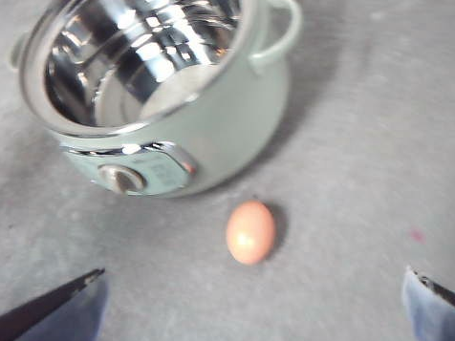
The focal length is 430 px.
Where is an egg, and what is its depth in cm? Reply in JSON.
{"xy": [250, 231], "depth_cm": 37.9}
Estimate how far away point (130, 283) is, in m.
0.43
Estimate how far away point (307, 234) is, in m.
0.40
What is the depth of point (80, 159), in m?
0.37
